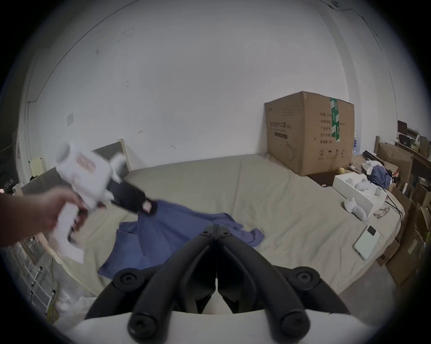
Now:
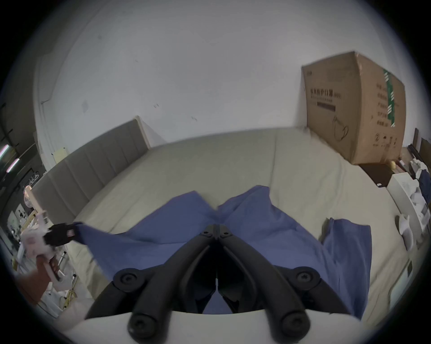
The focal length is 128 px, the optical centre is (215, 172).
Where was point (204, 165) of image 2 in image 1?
[185, 184]
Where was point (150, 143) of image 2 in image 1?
[131, 166]
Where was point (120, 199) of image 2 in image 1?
[112, 210]
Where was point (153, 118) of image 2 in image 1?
[136, 143]
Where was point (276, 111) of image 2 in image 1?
[242, 141]
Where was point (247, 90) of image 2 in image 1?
[218, 125]
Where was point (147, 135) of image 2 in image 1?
[129, 158]
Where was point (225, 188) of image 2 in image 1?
[203, 197]
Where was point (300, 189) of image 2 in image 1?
[257, 194]
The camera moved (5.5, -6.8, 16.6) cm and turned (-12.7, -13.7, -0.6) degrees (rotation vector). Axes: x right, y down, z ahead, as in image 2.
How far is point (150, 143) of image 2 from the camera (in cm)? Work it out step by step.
In image 1: (131, 166)
Lens distortion: too large to triangulate
Depth: about 124.1 cm
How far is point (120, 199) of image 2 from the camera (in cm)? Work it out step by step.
In image 1: (112, 210)
Lens distortion: too large to triangulate
Depth: about 51.1 cm
